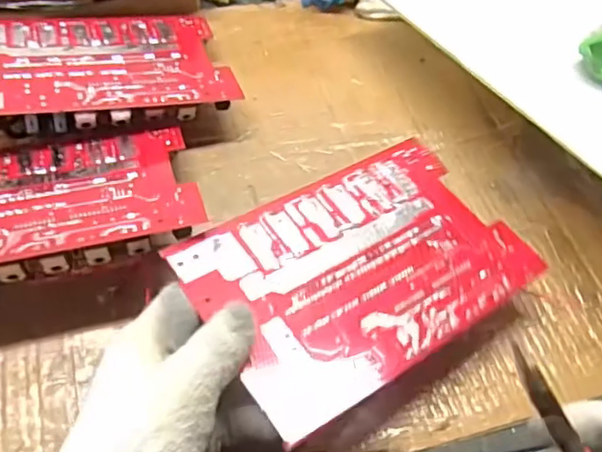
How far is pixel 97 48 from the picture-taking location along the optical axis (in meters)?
0.455

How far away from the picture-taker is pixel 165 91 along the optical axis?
42.5cm

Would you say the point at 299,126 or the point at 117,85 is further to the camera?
the point at 299,126

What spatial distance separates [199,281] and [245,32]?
0.281m

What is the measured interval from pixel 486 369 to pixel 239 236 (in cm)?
17.1

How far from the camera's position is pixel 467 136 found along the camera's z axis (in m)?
0.485

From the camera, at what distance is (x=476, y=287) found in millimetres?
360

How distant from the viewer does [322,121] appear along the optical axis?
481mm

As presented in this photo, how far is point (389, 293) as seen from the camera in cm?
34.9

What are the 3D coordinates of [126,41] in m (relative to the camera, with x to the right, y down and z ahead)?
(-0.135, -0.143, 0.468)

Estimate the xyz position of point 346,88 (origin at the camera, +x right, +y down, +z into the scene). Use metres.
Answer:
(0.038, -0.115, 0.504)

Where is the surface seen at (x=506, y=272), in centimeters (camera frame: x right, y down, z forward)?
(12.5, 2.8, 37.0)

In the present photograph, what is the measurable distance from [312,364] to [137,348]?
0.293 ft

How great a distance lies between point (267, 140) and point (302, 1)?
0.585 ft

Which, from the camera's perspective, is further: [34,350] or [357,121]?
[357,121]

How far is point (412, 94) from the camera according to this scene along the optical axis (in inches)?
19.92

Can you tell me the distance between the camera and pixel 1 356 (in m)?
0.356

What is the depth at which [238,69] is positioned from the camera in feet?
1.649

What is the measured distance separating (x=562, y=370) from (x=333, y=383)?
16.2cm

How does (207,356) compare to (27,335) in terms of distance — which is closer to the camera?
(207,356)

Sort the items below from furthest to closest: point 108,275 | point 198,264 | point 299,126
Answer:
point 299,126 → point 108,275 → point 198,264

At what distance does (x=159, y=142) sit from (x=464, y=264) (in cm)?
21.7

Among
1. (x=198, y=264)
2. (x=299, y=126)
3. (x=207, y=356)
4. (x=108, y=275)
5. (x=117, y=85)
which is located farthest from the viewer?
(x=299, y=126)
